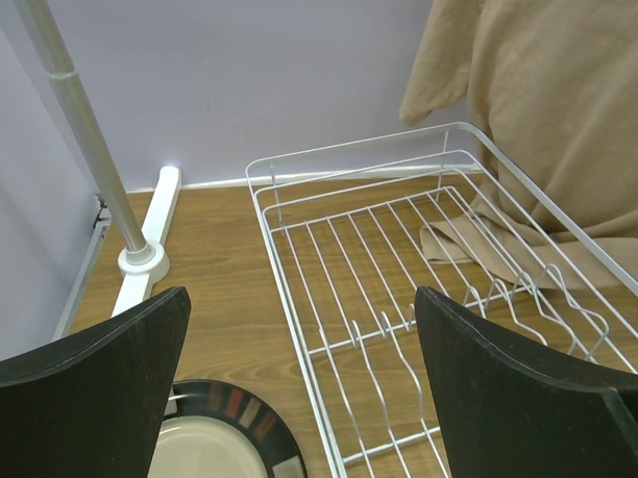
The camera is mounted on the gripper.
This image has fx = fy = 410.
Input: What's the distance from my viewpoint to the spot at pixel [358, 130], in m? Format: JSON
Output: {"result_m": 0.617}
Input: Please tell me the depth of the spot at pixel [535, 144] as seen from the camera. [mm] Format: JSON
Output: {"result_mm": 435}
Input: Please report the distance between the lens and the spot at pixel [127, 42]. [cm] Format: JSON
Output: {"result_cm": 50.5}
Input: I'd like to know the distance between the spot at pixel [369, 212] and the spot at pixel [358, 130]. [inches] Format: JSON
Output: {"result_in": 5.1}
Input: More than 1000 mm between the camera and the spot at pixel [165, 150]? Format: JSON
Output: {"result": false}
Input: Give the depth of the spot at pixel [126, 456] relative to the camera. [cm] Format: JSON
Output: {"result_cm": 10.2}
